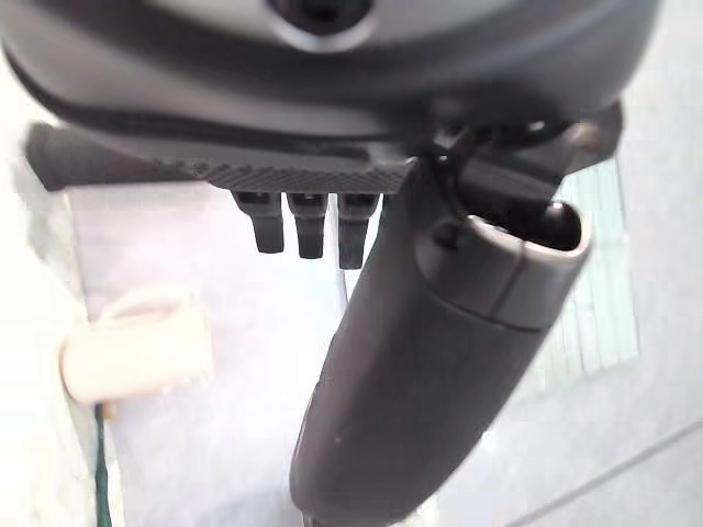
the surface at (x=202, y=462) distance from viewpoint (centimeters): 41.4
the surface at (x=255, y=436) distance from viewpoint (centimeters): 43.3
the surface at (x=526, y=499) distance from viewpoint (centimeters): 60.1
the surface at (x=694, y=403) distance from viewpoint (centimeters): 74.7
